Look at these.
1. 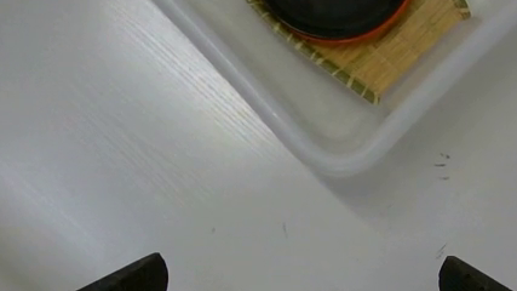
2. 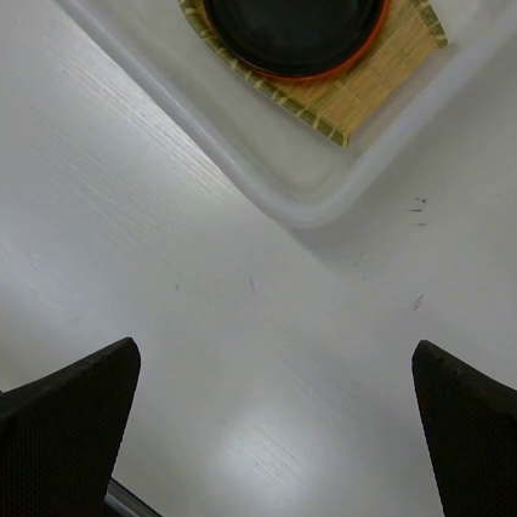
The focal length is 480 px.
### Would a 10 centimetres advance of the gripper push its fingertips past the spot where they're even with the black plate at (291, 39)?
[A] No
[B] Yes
[A]

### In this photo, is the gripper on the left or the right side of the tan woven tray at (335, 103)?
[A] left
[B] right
[A]

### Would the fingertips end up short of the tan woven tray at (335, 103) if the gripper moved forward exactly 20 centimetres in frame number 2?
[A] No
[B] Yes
[B]

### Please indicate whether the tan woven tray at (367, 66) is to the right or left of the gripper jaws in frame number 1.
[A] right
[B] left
[A]

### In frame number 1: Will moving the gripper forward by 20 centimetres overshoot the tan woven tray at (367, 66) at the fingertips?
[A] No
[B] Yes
[A]

